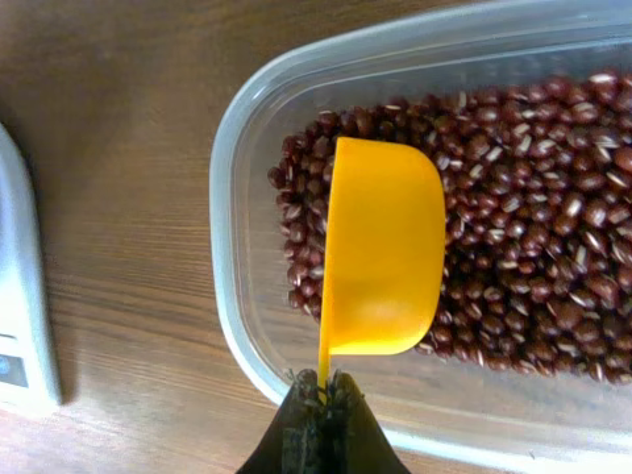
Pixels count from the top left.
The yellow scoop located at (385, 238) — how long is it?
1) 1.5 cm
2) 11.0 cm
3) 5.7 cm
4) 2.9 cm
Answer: 3)
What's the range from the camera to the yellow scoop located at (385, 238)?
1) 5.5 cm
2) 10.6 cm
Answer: 2)
